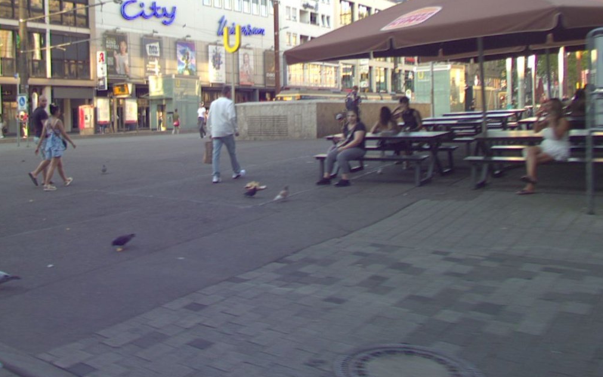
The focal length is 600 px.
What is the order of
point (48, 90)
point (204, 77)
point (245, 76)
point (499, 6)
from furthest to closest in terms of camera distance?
point (245, 76), point (204, 77), point (48, 90), point (499, 6)

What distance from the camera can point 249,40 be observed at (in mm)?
65744

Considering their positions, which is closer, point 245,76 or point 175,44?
point 175,44

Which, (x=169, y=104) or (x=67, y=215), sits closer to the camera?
(x=67, y=215)

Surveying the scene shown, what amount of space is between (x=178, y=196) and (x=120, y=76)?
43.0m

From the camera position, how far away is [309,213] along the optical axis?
8.35 metres

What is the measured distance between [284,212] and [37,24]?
4120 cm

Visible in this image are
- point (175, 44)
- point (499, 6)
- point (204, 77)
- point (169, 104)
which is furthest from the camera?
point (204, 77)

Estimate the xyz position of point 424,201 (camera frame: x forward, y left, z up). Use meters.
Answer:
(8.95, -1.69, -0.16)

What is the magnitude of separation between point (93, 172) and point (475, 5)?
28.6ft

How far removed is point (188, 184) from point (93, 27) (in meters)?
40.4

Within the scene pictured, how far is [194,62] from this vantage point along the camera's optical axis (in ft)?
189

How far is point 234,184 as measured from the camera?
11024 millimetres

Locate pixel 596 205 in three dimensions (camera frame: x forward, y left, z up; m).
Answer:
(7.49, -3.28, -0.16)

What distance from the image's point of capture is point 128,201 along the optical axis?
928 cm

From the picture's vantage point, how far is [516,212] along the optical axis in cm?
790

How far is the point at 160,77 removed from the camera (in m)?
53.6

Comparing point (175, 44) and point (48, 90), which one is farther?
point (175, 44)

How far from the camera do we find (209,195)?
9.82 metres

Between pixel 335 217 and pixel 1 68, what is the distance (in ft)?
131

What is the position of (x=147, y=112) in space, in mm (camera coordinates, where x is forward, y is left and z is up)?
(58277, 15571, 7384)

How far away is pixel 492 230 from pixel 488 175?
2952 mm

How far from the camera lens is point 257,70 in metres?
67.0
